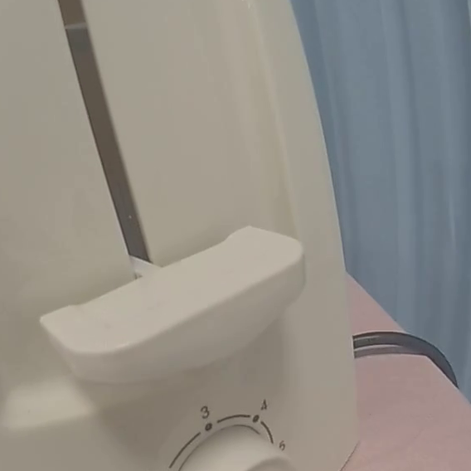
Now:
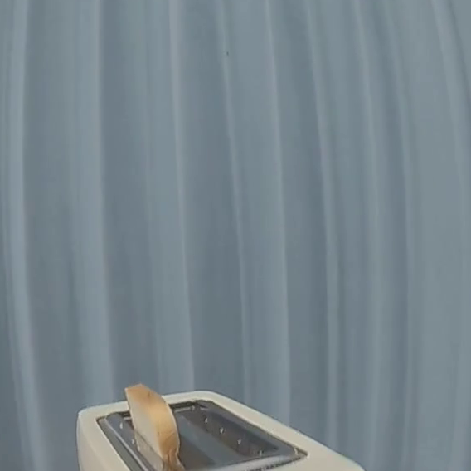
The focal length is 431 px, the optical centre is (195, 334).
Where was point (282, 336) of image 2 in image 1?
hidden
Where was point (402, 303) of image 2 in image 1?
[315, 48]
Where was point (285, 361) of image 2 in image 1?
hidden
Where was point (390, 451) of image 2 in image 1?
hidden
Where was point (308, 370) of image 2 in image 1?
hidden
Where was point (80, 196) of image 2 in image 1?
out of view
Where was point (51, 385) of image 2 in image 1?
out of view
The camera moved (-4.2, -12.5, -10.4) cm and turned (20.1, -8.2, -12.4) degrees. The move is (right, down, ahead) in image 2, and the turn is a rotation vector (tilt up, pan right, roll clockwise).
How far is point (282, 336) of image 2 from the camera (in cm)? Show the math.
Same point in image 1: hidden, so can't triangulate
Estimated depth ≈ 78.7 cm
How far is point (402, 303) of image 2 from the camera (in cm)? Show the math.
Same point in image 1: (315, 48)
Lens distortion: too large to triangulate
Estimated depth ≈ 84.7 cm
